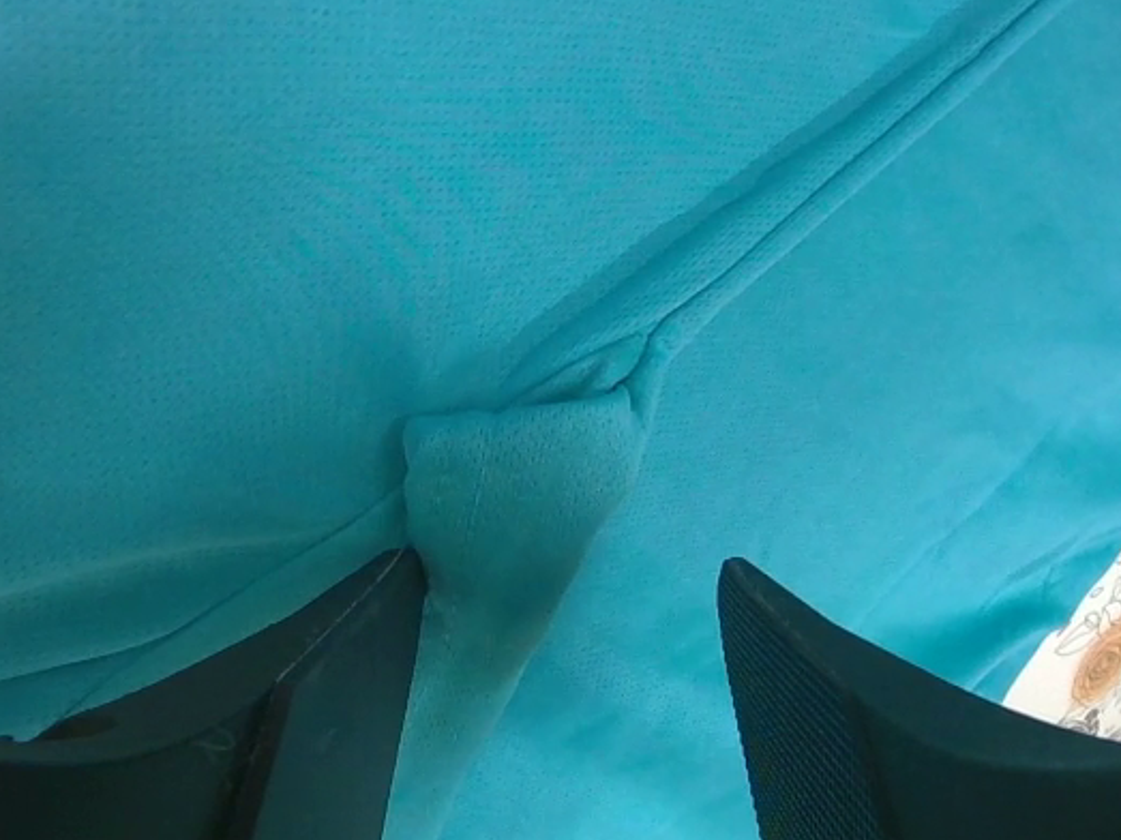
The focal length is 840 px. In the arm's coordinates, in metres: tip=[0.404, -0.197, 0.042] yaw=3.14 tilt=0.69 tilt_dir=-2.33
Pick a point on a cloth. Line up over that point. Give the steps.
Cloth: at (584, 275)
Where the gripper would land: (537, 549)
Gap right in the image ≈ 0.016 m
Gap up in the image ≈ 0.047 m
Image right, in the arm's axes = (cos(yaw), sin(yaw)) = (cos(3.14), sin(3.14)) = (-1.000, 0.002)
Image up, in the arm's axes = (-sin(yaw), cos(yaw)) = (-0.002, -1.000)
Move = gap right * image right + gap up * image up = 0.016 * (-1.000, 0.002) + 0.047 * (-0.002, -1.000) = (-0.016, -0.047) m
Goal = tip + move = (0.404, -0.197) + (-0.016, -0.047) = (0.388, -0.244) m
Length of the move = sqrt((-0.016)^2 + (-0.047)^2) = 0.050 m
Lined up to begin with (within 0.02 m)? 0.050 >= 0.02, so no
